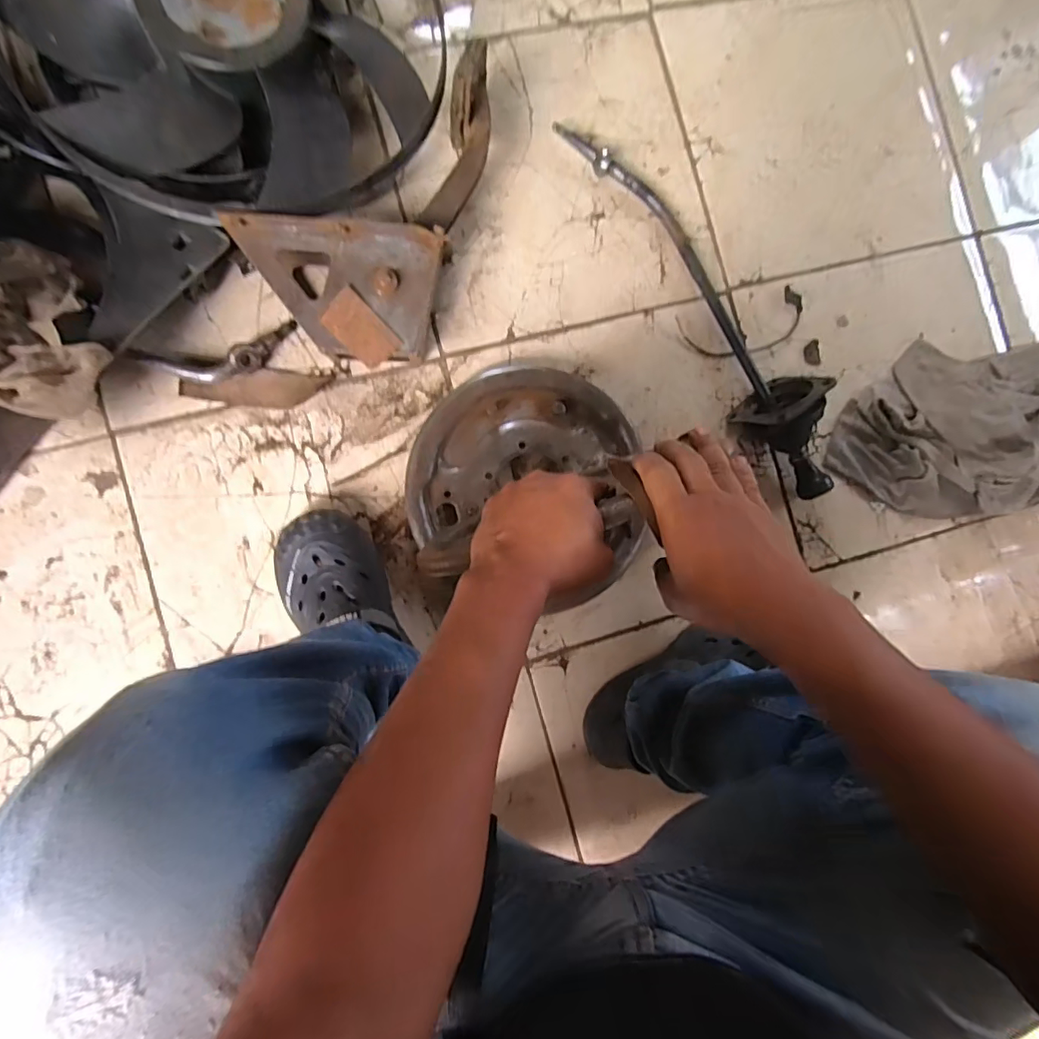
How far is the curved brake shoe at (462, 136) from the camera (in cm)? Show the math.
Opposite edges: (486, 40), (436, 229)
Actual size across the view ≈ 22.9 cm
Size in the image = √((486 − 436)² + (229 − 40)²) = 196 px
Focal length ≈ 530 px
Distance from the camera = focal length × actual size / size in the image = 530 × 22.9 / 196 = 61.9 cm
